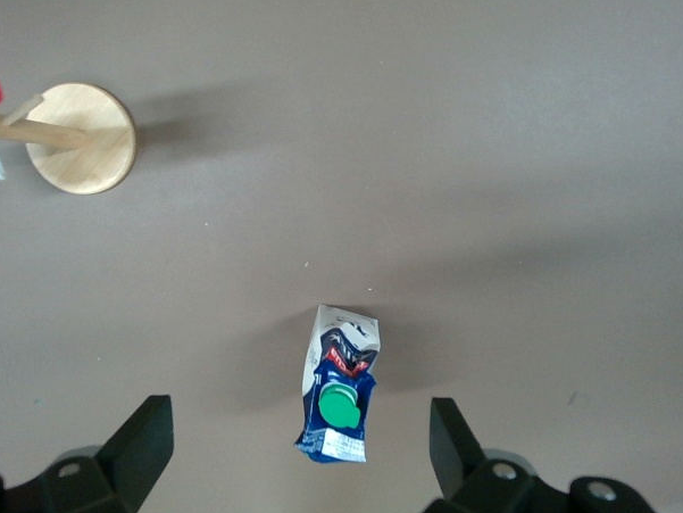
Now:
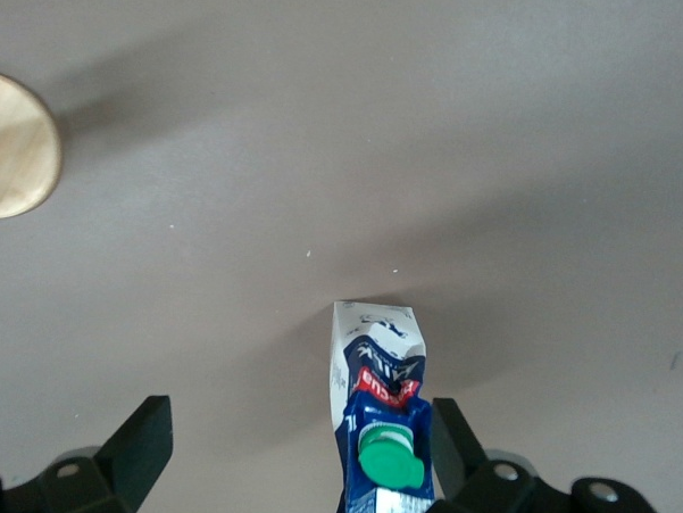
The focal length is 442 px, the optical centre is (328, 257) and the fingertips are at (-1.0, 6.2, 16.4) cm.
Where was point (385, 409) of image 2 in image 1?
[342, 375]
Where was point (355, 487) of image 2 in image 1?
[312, 422]
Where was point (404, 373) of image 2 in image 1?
[359, 358]
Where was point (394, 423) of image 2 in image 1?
[346, 385]
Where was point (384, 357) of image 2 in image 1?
[348, 346]
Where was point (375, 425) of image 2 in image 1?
[333, 384]
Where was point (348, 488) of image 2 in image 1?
[307, 423]
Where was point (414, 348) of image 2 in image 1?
[371, 345]
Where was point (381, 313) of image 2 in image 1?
[352, 317]
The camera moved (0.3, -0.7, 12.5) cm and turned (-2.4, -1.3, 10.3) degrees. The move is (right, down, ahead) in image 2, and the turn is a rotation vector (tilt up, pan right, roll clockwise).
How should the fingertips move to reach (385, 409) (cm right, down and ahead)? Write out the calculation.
Match in image 1: (342, 375)
Lens distortion: small
Corrected for the turn = (342, 375) rotated by (2.4, 1.3, -10.3) degrees = (371, 350)
Disparity in y = 350 - 409 = -59 px
Pixels from centre = 350 - 257 = 93 px
Depth = (focal length · move down - pixels from centre · move ahead) / disparity = (442 · (-0.7) - 93 · 12.5) / (-59) = (-309.4 - 1162.5) / (-59) = -1471.9 / (-59) = 24.9 cm
Right of the camera = (x - centre x) · depth / focal length = (385 - 328) · 24.9 / 442 = 3.2 cm
Down from the camera = (y - centre y) · depth / focal length = (409 - 257) · 24.9 / 442 = 8.6 cm
From the fingertips = (right, down, depth) - fingertips = (3.2, 8.6, 24.9) - (-1.0, 6.2, 16.4) = (4.2, 2.4, 8.5) cm
If I closed now, would that point be between the fingertips? no
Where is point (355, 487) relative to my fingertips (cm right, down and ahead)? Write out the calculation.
Match in image 1: (312, 422)
Lens distortion: small
Corrected for the turn = (312, 422) rotated by (2.4, 1.3, -10.3) degrees = (350, 401)
Disparity in y = 401 - 487 = -86 px
Pixels from centre = 401 - 257 = 144 px
Depth = (focal length · move down - pixels from centre · move ahead) / disparity = (442 · (-0.7) - 144 · 12.5) / (-86) = (-309.4 - 1800) / (-86) = -2109.4 / (-86) = 24.5 cm
Right of the camera ≈ 1.5 cm
Down from the camera ≈ 12.9 cm
From the fingertips = (right, down, depth) - fingertips = (1.5, 12.9, 24.5) - (-1.0, 6.2, 16.4) = (2.5, 6.7, 8.1) cm
If I closed now, would that point be between the fingertips? no
